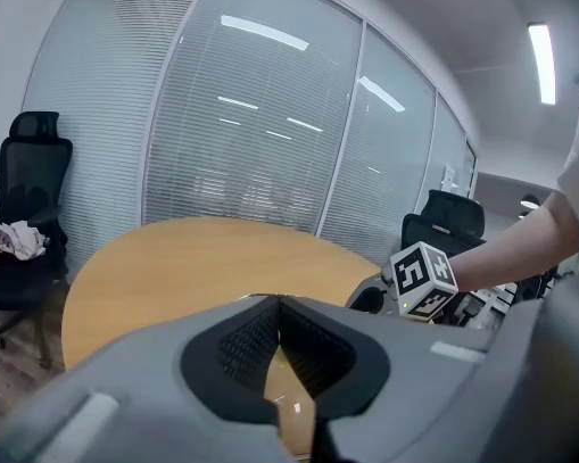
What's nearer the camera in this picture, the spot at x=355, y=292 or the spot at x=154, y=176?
The spot at x=355, y=292
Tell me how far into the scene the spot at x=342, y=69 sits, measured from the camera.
0.833 meters
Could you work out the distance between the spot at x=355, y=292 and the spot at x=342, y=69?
1.309 meters
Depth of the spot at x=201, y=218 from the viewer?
0.758 meters
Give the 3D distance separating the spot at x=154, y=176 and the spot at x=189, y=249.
0.588 meters
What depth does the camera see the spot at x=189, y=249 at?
0.471 meters
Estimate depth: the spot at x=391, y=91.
1.015 meters
